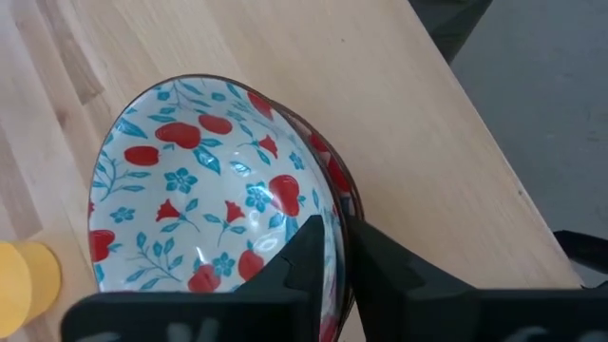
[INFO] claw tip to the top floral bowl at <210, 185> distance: 6.8 centimeters
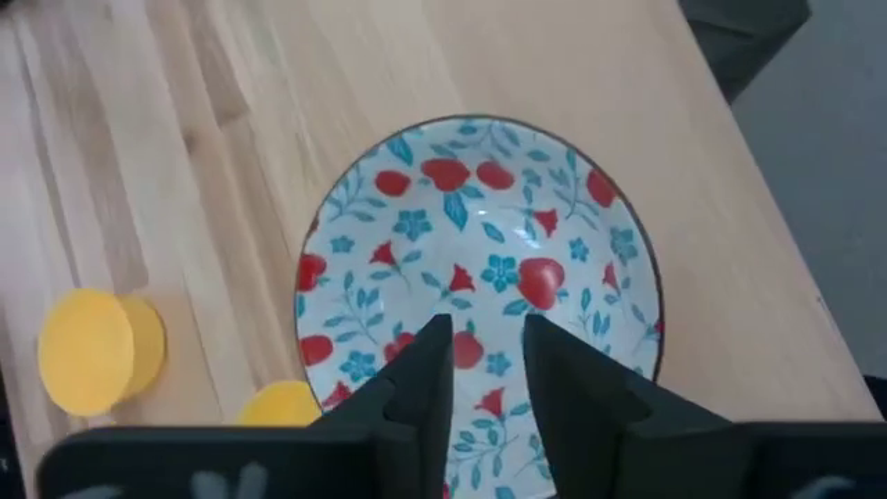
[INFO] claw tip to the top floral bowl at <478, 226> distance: 7.8 centimeters
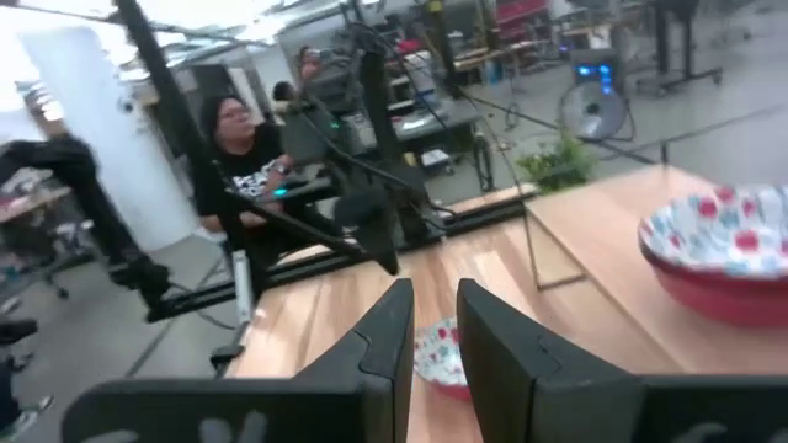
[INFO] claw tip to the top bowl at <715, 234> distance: 32.0 centimeters
